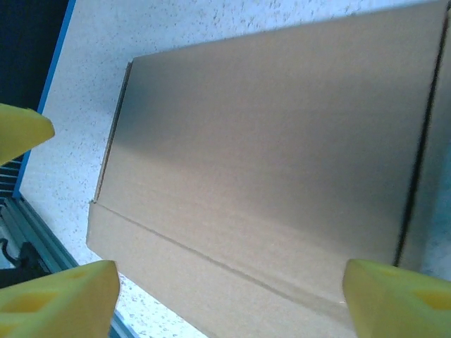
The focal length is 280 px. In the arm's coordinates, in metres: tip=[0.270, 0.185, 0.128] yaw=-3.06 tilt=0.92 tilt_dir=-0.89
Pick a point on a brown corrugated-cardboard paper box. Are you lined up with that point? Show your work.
Brown corrugated-cardboard paper box: at (271, 156)
Spot straight below the gripper: (323, 259)
Gap right in the image ≈ -0.029 m
Gap up in the image ≈ 0.071 m
Image right, in the arm's axes = (cos(yaw), sin(yaw)) = (cos(-3.06), sin(-3.06)) = (-0.997, -0.082)
Image up, in the arm's axes = (-sin(yaw), cos(yaw)) = (0.082, -0.997)
Move = gap right × image right + gap up × image up = -0.029 × (-0.997, -0.082) + 0.071 × (0.082, -0.997) = (0.035, -0.068) m
New position = tip + move = (0.270, 0.185) + (0.035, -0.068) = (0.305, 0.117) m
Distance to move = √(0.035² + (-0.068)²) = 0.076 m
Lined up (within 0.02 m)? 0.076 ≥ 0.02, so no
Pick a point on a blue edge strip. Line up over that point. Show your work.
Blue edge strip: at (118, 322)
Spot straight below the gripper: (323, 259)
Gap right in the image ≈ -0.247 m
Gap up in the image ≈ -0.075 m
Image right, in the arm's axes = (cos(yaw), sin(yaw)) = (cos(-3.06), sin(-3.06)) = (-0.997, -0.082)
Image up, in the arm's axes = (-sin(yaw), cos(yaw)) = (0.082, -0.997)
Move = gap right × image right + gap up × image up = -0.247 × (-0.997, -0.082) + (-0.075) × (0.082, -0.997) = (0.240, 0.095) m
New position = tip + move = (0.270, 0.185) + (0.240, 0.095) = (0.510, 0.280) m
Distance to move = √(0.240² + 0.095²) = 0.258 m
Lined up before moving (within 0.02 m)? 0.258 ≥ 0.02, so no
